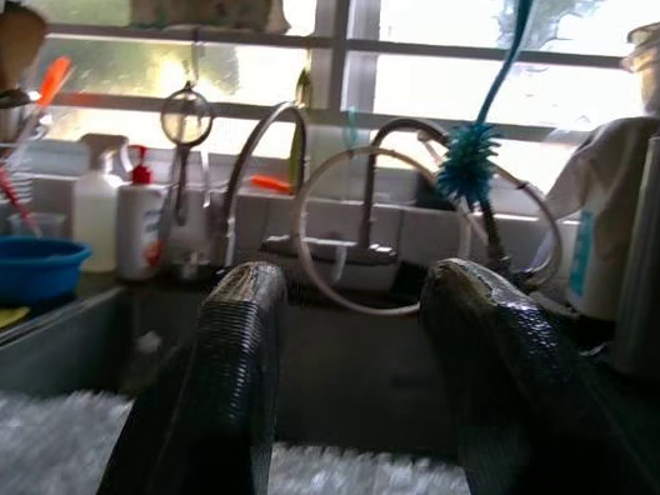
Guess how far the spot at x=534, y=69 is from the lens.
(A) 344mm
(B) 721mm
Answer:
B
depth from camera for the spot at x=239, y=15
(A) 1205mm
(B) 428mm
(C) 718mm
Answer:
C
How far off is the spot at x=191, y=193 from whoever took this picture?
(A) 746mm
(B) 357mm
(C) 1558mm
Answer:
A
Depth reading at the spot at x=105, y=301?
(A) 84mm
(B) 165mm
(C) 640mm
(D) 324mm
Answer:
C
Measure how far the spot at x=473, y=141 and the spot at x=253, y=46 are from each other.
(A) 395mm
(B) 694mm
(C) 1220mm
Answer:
A
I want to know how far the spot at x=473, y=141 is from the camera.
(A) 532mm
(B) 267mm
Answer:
A
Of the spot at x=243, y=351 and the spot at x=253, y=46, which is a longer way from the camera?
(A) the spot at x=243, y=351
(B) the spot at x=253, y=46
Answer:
B
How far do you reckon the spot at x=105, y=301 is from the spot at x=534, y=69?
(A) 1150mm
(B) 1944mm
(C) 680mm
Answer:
C
